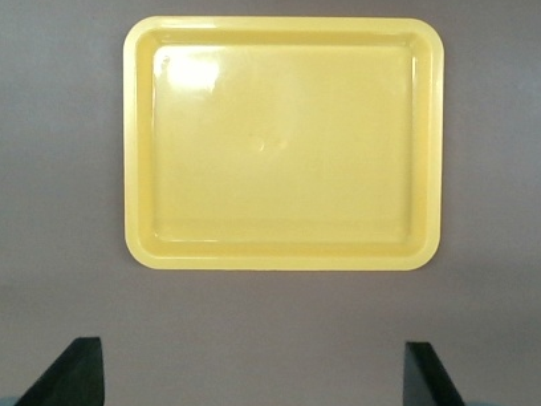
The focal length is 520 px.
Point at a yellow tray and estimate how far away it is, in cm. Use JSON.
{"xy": [283, 143], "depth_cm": 56.5}
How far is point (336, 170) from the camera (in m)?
0.567
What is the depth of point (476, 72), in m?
0.562
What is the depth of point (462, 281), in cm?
57.2
